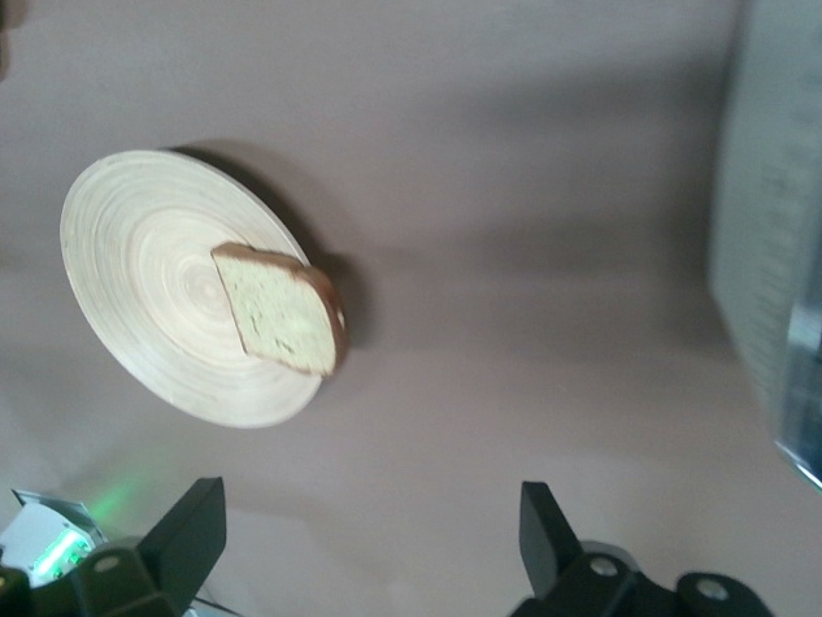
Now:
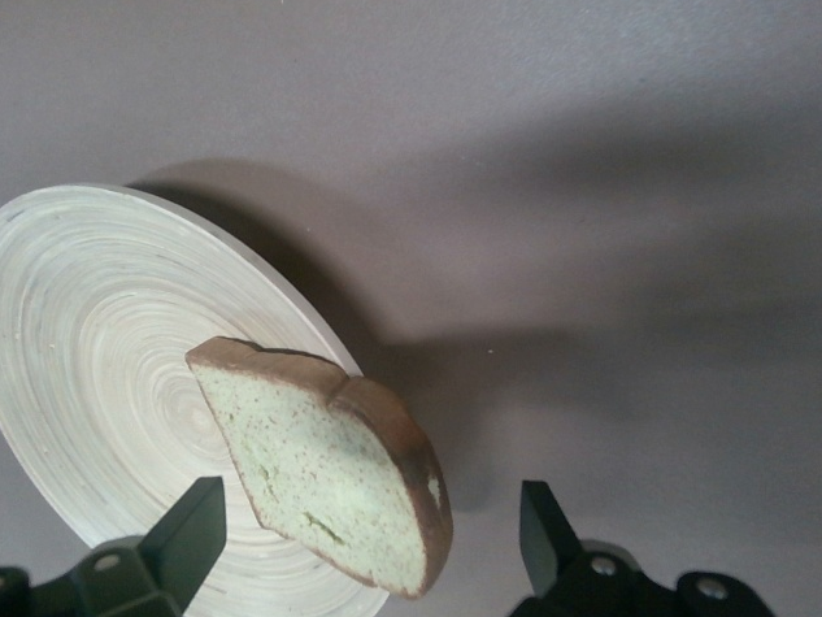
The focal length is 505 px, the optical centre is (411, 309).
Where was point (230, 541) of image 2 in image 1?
[222, 368]
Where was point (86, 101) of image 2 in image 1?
[155, 96]
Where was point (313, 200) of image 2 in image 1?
[289, 172]
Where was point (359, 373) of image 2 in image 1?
[309, 265]
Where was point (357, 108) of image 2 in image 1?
[315, 129]
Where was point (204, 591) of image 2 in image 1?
[203, 399]
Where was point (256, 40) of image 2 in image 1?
[263, 86]
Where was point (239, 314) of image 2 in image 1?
[244, 230]
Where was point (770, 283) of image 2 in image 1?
[494, 237]
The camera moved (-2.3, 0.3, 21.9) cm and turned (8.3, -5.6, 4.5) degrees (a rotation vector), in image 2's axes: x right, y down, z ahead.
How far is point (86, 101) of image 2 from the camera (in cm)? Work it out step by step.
In image 1: (155, 96)
Lens distortion: small
Without the rotation = (155, 96) rotated by (-8.3, 5.6, -4.5) degrees = (212, 201)
Disparity in x = 212 - 86 = 126 px
Pixels from centre = 212 - 411 = -199 px
Depth = (focal length × move right - pixels from centre × move ahead) / disparity = (505 × (-2.3) - (-199) × 21.9) / 126 = (-1161.5 - (-4358.1)) / 126 = 3196.6 / 126 = 25.4 cm
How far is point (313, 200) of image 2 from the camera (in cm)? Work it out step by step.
In image 1: (289, 172)
Lens distortion: small
Without the rotation = (289, 172) rotated by (-8.3, 5.6, -4.5) degrees = (336, 257)
Disparity in y = 257 - 200 = 57 px
Pixels from centre = 257 - 309 = -52 px
Depth = (focal length × move down - pixels from centre × move ahead) / disparity = (505 × 0.3 - (-52) × 21.9) / 57 = (151.5 - (-1138.8)) / 57 = 1290.3 / 57 = 22.6 cm
